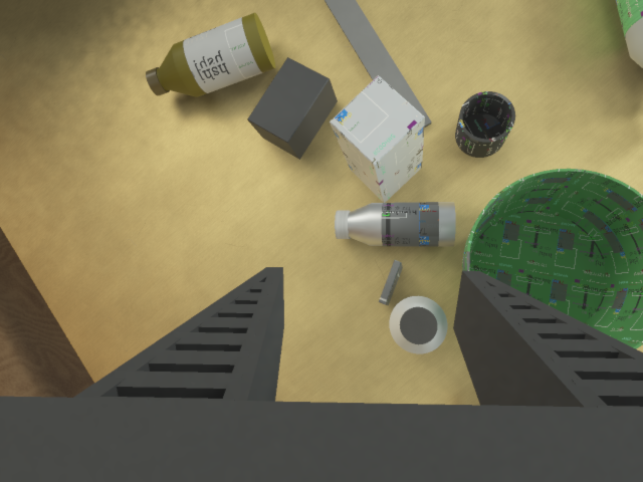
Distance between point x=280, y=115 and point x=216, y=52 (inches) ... 4.2
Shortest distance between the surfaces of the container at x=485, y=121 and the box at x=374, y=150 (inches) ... 1.7
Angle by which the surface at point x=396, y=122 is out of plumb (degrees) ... 90
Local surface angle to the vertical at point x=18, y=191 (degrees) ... 90
